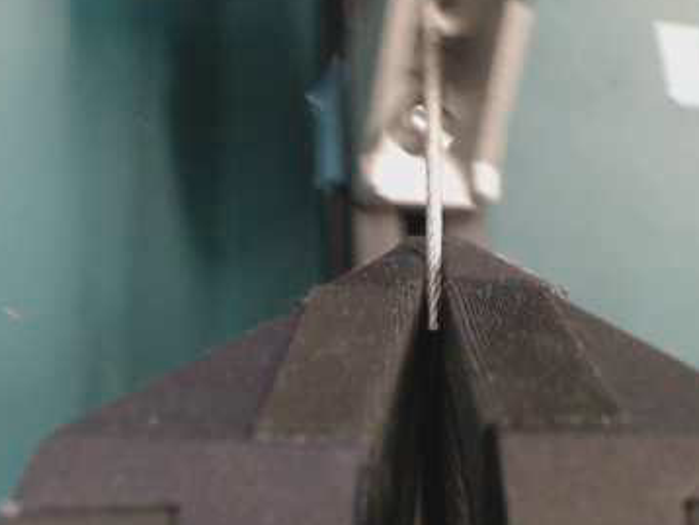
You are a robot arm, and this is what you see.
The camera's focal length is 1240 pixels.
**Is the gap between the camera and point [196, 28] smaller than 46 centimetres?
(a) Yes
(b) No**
a

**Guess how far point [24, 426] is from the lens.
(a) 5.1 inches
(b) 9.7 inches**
a

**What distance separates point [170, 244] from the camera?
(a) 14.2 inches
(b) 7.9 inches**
b

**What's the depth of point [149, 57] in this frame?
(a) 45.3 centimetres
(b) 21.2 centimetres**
b

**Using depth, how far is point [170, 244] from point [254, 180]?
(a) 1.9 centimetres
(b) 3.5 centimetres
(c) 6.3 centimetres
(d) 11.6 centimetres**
a

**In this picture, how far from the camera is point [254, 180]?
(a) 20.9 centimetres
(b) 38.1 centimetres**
a

